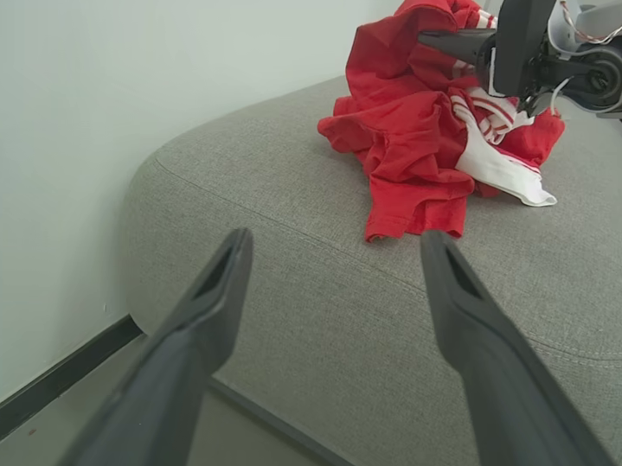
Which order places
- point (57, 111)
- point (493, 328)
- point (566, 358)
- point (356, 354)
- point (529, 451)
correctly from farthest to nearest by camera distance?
1. point (57, 111)
2. point (356, 354)
3. point (566, 358)
4. point (493, 328)
5. point (529, 451)

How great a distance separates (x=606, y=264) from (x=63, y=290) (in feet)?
1.903

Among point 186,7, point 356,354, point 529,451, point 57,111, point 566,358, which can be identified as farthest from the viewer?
point 186,7

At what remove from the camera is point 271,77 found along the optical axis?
66.4 cm

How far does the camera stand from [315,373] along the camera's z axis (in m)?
0.393

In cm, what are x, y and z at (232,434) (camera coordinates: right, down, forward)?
(-10.1, 26.1, 54.8)

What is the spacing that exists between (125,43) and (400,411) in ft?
1.486

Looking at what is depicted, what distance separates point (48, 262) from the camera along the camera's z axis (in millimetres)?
473

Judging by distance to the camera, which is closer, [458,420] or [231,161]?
[458,420]

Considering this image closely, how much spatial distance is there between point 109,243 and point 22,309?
0.383ft

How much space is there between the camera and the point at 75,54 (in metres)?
0.404

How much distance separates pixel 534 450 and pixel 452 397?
0.948ft

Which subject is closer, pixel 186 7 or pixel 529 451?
pixel 529 451

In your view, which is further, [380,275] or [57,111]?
[57,111]

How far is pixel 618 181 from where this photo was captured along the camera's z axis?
506mm

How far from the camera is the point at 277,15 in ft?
2.021

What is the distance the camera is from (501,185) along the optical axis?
375mm

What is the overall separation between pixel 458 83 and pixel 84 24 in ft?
1.149

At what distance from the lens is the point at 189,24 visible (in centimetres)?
49.8

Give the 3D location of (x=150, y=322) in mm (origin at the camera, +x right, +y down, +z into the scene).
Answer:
(-187, 105, 499)

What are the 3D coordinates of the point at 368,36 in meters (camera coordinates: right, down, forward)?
(0.051, -0.174, 0.366)

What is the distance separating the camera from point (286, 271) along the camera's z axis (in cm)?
37.6

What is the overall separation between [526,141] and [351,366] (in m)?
0.269
